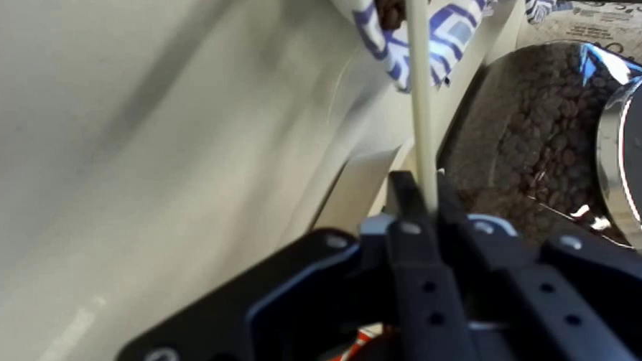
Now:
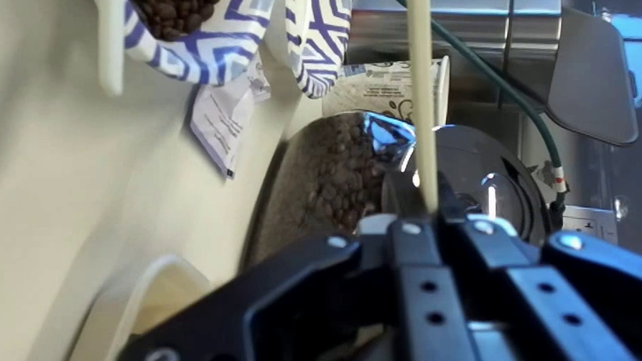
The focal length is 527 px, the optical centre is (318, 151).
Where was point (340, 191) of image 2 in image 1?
[550, 117]
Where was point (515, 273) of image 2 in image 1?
on the gripper
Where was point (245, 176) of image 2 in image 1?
[452, 89]
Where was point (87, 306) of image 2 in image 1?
[342, 162]
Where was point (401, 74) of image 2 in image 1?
[613, 15]
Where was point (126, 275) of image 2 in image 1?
[367, 146]
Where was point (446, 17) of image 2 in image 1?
out of view
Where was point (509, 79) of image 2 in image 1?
out of view
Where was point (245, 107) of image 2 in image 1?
[475, 18]
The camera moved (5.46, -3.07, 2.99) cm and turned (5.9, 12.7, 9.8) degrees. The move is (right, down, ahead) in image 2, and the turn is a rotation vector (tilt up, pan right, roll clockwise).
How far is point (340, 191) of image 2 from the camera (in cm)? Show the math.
Match in image 1: (550, 117)
Lens distortion: small
Corrected for the turn = (550, 117) rotated by (-5.9, -12.7, -9.8) degrees = (417, 145)
Parallax in x = 417 - 340 = 77 px
Pixels from centre = 417 - 318 = 99 px
Depth = (focal length × move right - pixels from centre × move ahead) / parallax = (527 × 5.46 - 99 × 2.99) / 77 = (2877.42 - 296.01) / 77 = 2581.41 / 77 = 33.5 cm
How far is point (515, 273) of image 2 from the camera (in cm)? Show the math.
Match in image 1: it moves with the camera, so can't triangulate
Estimated depth ≈ 10.1 cm
